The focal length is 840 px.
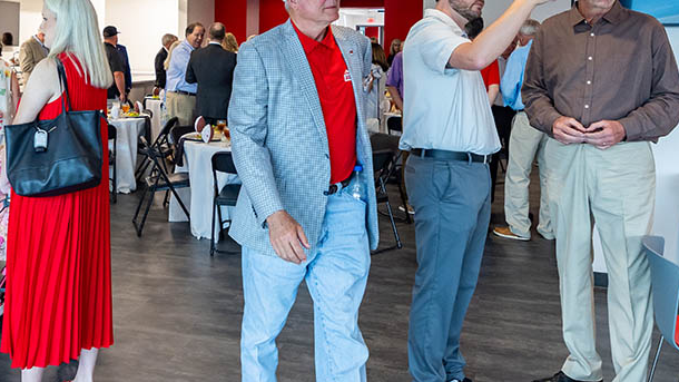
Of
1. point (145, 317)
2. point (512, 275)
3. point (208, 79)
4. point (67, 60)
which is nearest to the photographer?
point (67, 60)

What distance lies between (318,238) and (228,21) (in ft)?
59.4

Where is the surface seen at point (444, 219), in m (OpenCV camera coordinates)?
(0.41, 0.11, 3.29)

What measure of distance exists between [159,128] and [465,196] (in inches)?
347

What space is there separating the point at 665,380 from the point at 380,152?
3.25 m

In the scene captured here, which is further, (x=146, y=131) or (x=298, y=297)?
(x=146, y=131)

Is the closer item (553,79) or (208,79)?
(553,79)

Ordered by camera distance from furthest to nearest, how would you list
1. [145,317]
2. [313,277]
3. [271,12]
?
1. [271,12]
2. [145,317]
3. [313,277]

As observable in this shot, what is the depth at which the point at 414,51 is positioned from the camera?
3.25 metres

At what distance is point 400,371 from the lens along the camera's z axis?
4026mm

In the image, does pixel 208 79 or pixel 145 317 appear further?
pixel 208 79

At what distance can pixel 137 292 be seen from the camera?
5291 millimetres

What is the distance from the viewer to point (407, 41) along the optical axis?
3322 mm

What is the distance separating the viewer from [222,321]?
4745 millimetres

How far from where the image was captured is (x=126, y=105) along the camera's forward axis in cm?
950

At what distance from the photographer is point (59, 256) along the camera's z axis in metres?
3.22

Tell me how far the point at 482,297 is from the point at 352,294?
2889mm

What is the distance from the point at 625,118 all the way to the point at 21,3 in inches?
515

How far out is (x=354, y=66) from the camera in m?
2.80

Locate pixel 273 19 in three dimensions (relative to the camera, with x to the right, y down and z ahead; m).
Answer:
(-1.66, -4.27, 21.07)

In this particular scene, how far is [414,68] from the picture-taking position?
10.7 feet

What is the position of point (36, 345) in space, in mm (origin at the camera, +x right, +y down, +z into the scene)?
(-1181, 602, 3216)

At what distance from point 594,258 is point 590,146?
7.77 feet
